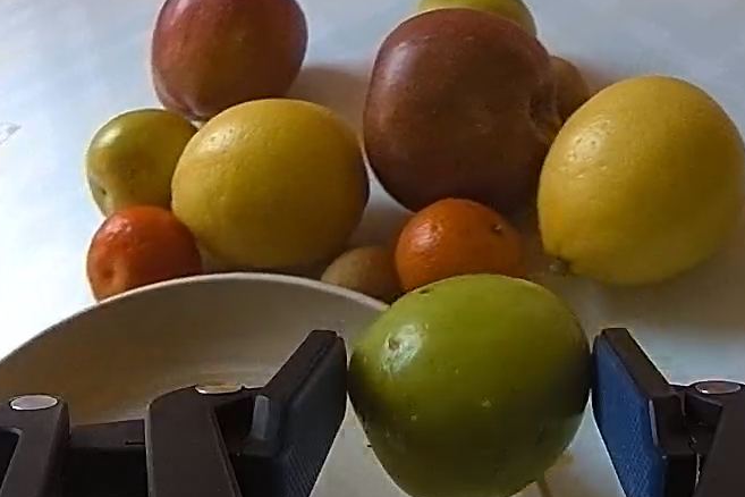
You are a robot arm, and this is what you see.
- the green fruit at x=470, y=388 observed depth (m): 0.125
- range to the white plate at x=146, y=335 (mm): 238
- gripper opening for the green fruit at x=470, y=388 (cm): 3.9
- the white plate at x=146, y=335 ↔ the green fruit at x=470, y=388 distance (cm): 15.0
